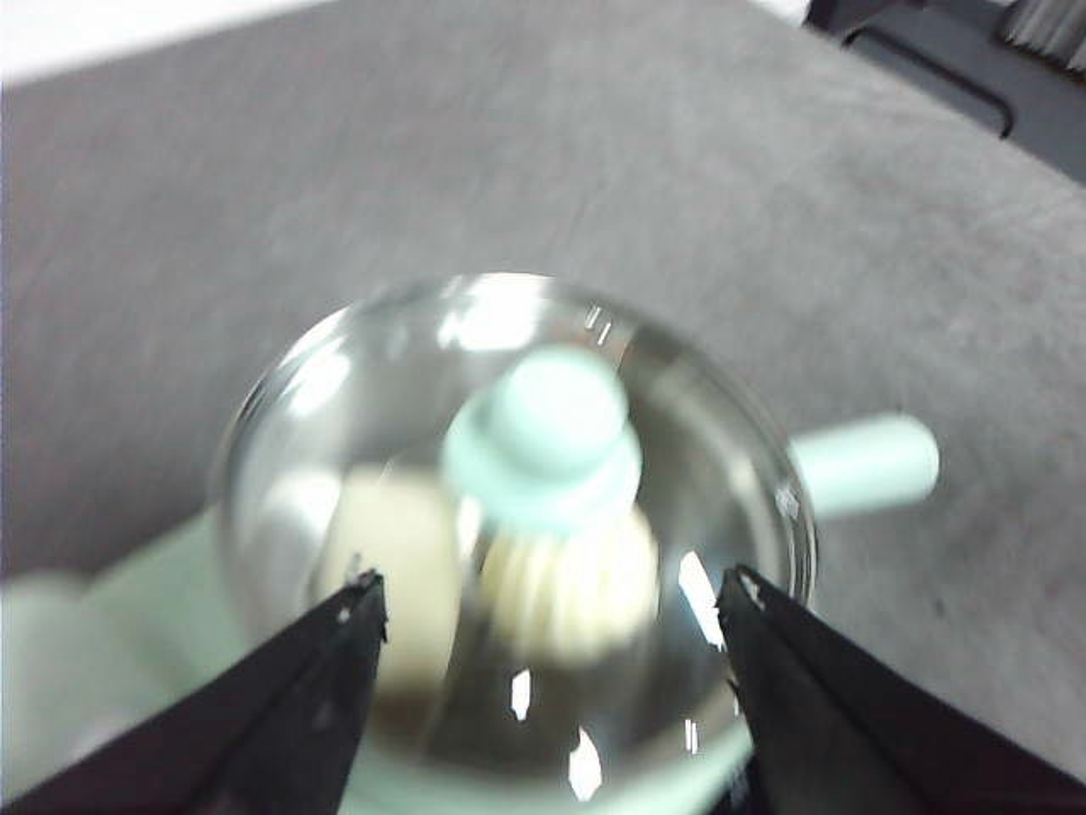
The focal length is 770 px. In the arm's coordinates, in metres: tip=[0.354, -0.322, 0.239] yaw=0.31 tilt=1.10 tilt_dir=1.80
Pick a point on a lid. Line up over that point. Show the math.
Lid: pixel (552, 479)
Going straight down, the gripper lands at: (510, 757)
Error right in the image ≈ 0.003 m
Error up in the image ≈ 0.047 m
Image right, in the arm's axes = (cos(yaw), sin(yaw)) = (cos(0.31), sin(0.31)) = (0.952, 0.305)
Image up, in the arm's axes = (-sin(yaw), cos(yaw)) = (-0.305, 0.952)
Move = error right × image right + error up × image up = 0.003 × (0.952, 0.305) + 0.047 × (-0.305, 0.952) = (-0.011, 0.046) m
Goal = tip + move = (0.354, -0.322) + (-0.011, 0.046) = (0.343, -0.276) m
Length of the move = √((-0.011)² + 0.046²) = 0.047 m
Lined up before the move (within 0.02 m)? 0.047 ≥ 0.02, so no
